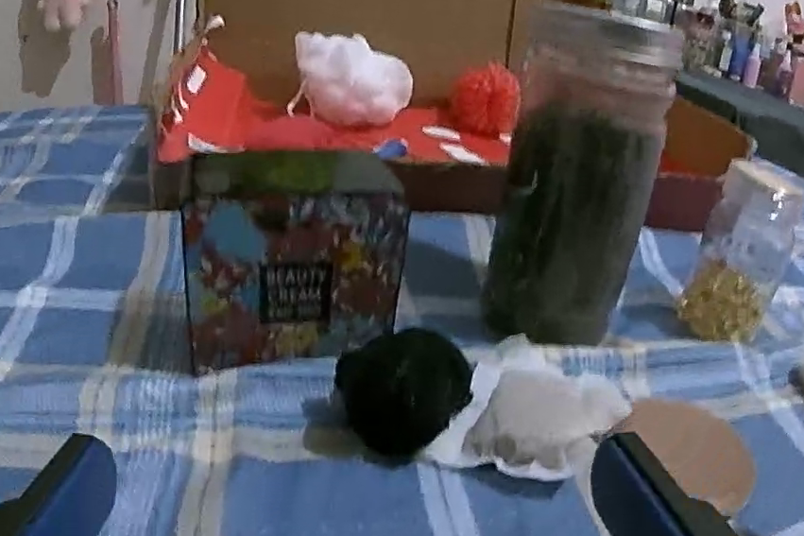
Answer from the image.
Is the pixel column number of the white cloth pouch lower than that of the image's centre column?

No.

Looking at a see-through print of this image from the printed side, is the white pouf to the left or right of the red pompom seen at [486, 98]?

Left.

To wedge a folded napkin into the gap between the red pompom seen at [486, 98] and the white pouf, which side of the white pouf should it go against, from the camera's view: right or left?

Right.

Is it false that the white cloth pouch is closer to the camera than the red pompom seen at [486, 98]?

No.

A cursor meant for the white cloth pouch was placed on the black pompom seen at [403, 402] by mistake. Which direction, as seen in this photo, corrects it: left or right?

Right.

